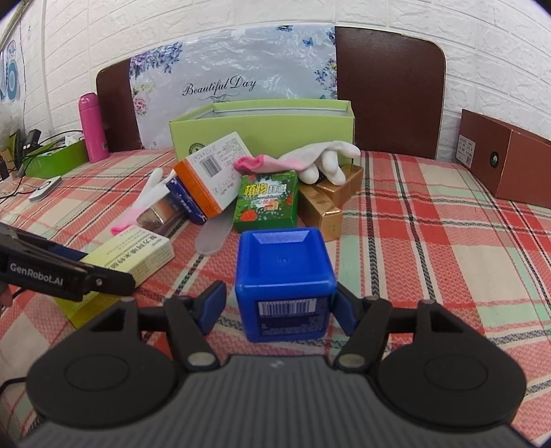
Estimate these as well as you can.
Input: Which vertical rule-of-thirds line is the pink bottle at [91, 128] nearer to: right or left?
Output: Left.
Input: Suppose the photo fades out column by column, beginning on the right. Is the pink bottle at [91, 128] gone before the middle of the picture?
Output: No.
